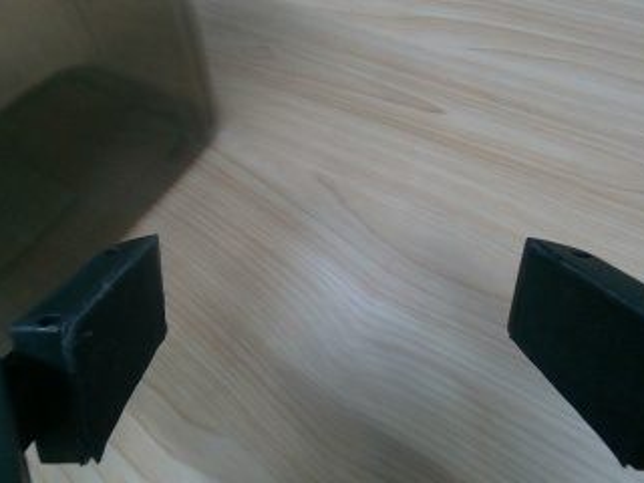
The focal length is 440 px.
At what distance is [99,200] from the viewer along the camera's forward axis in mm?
180

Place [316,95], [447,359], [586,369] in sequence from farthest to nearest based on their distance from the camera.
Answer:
[316,95] > [447,359] > [586,369]

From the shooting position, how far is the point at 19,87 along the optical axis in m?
0.232

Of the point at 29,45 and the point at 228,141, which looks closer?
the point at 228,141

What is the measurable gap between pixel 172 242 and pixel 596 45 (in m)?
0.207

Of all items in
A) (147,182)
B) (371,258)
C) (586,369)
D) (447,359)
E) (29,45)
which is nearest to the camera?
(586,369)

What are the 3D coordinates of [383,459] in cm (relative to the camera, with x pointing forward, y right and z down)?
(11.9, 1.6, 5.9)

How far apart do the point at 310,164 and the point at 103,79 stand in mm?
134

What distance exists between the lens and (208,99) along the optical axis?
0.211 metres

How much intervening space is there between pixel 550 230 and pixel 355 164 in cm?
7.5

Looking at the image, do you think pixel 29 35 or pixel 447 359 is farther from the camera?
pixel 29 35

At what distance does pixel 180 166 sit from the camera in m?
0.187

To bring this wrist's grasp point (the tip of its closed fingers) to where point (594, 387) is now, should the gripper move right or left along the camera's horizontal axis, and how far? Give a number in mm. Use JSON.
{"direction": "right", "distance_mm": 46}

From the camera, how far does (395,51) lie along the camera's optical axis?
218 millimetres

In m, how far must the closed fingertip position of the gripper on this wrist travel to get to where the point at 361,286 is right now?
0.038

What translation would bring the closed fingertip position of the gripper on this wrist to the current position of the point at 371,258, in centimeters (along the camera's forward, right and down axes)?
(4.1, 1.6, -0.3)

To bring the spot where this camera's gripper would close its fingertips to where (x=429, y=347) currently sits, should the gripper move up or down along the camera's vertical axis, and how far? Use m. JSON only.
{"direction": "down", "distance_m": 0.024}

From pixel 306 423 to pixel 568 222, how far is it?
11.1 centimetres

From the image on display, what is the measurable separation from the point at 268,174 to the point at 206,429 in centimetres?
10.0

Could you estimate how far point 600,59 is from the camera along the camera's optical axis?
20.1 centimetres

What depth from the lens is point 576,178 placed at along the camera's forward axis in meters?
0.166

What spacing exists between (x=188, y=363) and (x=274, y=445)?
38 mm

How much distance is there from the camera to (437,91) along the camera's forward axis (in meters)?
0.199

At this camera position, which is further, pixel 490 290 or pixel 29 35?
pixel 29 35

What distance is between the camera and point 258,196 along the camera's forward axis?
0.571 ft

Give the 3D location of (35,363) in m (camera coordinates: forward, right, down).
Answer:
(0.061, -0.042, 0.018)

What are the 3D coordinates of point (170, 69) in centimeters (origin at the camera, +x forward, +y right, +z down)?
(22.7, -8.1, -9.2)
